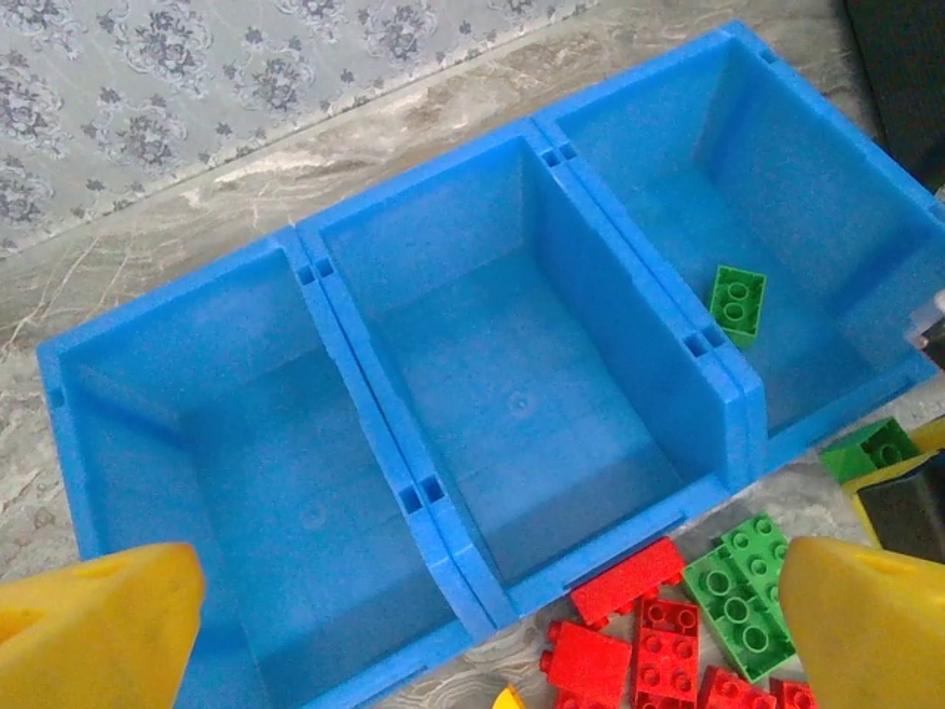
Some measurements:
Query: From the camera's view, which way, right or left, would the red lego @ x=609, y=594 need to slide to meet the gripper?
Result: Left.
Query: Would cropping away the left half of the photo leave the part of the bright blue three-compartment plastic tray @ x=300, y=420 in it?
Result: No.
Query: Does the part of the bright blue three-compartment plastic tray @ x=300, y=420 lie within pixel columns 0 to width / 2?
Result: Yes.
